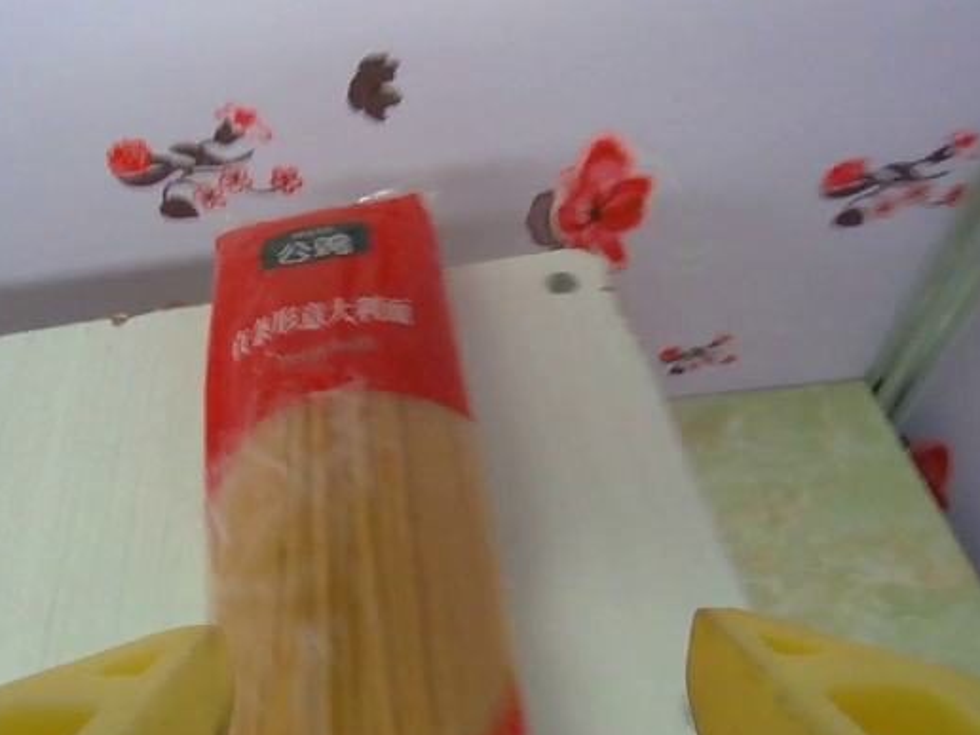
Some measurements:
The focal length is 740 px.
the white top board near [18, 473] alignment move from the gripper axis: Left by 14.5 cm / down by 6.5 cm.
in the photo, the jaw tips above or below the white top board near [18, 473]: Below.
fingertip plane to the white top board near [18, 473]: 13.8 cm.
